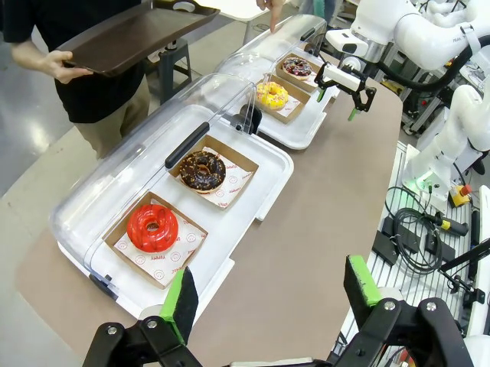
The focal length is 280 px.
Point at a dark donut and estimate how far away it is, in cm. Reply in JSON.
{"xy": [203, 171], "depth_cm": 55.1}
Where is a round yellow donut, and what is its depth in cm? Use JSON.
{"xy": [274, 99], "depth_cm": 70.2}
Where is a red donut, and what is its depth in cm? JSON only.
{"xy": [151, 225], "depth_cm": 47.7}
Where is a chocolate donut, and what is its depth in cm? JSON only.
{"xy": [295, 66], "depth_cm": 79.4}
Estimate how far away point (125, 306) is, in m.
0.40
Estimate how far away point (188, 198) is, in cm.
54.2
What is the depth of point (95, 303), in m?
0.41
